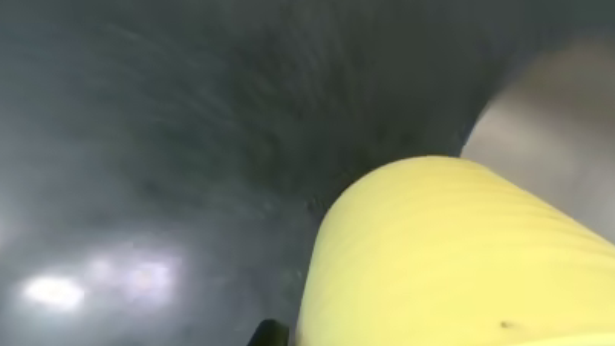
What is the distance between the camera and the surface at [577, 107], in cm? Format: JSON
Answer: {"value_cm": 25.9}
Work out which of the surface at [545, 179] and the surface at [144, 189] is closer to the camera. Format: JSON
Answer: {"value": "surface at [144, 189]"}
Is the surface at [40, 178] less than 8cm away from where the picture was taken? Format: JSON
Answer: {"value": false}
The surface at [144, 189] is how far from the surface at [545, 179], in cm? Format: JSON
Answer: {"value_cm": 19.4}
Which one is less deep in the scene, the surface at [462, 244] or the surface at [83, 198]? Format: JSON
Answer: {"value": "surface at [462, 244]"}
